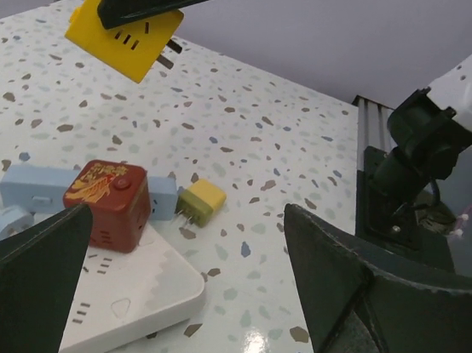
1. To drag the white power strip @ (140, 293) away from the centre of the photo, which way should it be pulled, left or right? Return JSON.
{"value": "left"}
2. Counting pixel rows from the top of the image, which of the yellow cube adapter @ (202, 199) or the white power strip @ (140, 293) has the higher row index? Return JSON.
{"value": "the white power strip"}
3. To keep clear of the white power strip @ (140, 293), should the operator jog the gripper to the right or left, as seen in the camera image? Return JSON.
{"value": "right"}
